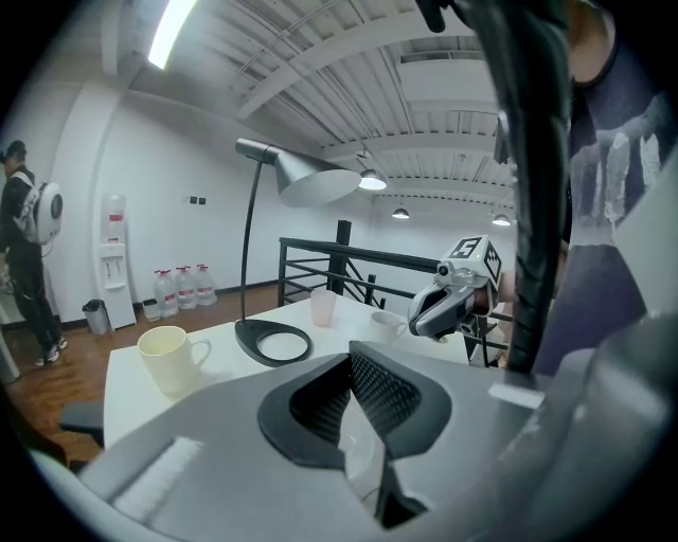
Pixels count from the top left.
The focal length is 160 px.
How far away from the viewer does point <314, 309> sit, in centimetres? 45.6 centimetres
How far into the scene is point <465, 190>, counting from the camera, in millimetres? 2899 millimetres
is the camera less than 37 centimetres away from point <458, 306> Yep
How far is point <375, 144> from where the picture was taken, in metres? 2.238 metres
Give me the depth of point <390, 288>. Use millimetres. 974 millimetres
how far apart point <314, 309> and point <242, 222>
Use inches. 93.0 inches
